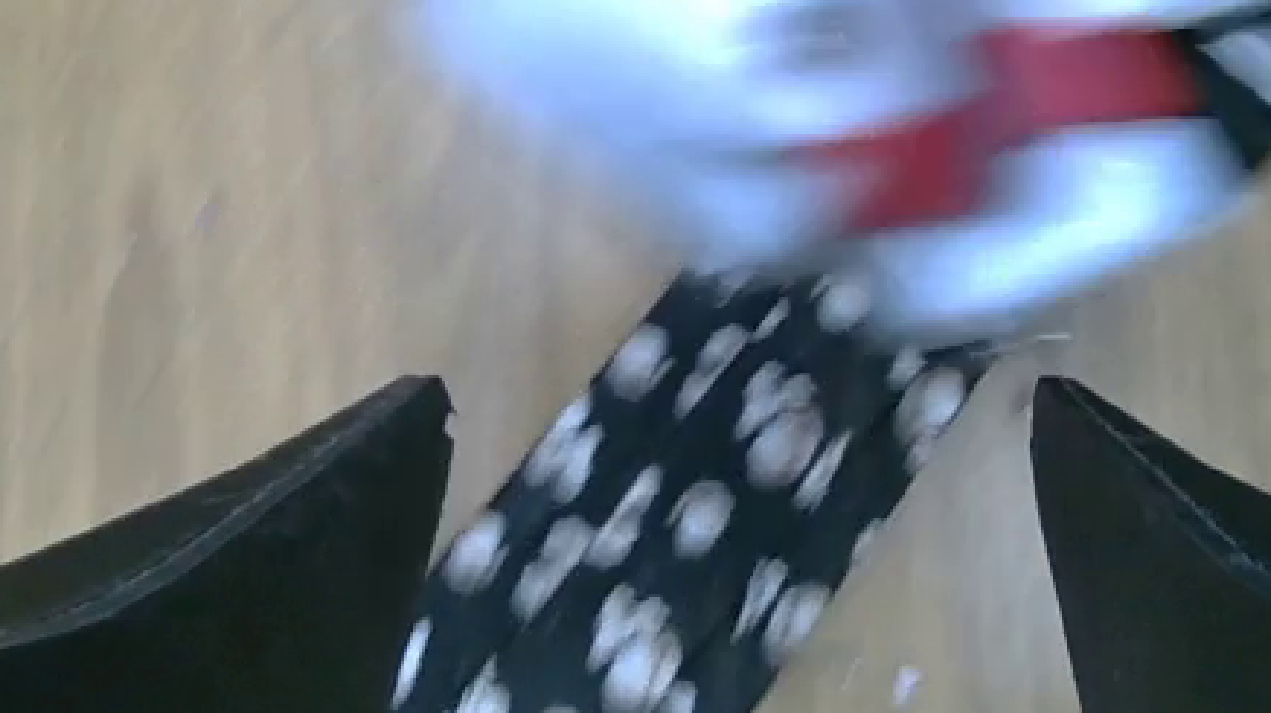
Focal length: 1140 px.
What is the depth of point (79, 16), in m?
0.253
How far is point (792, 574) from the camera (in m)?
0.252
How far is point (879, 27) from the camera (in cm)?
8.1
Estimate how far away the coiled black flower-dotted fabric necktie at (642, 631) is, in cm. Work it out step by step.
Physical size ≈ 7.3 cm
Opposite edges: (482, 517), (751, 710)
Apparent size = √((751 - 482)² + (710 - 517)²) = 331 px
Distance = focal length × physical size / apparent size = 1140 × 7.3 / 331 = 25.1 cm
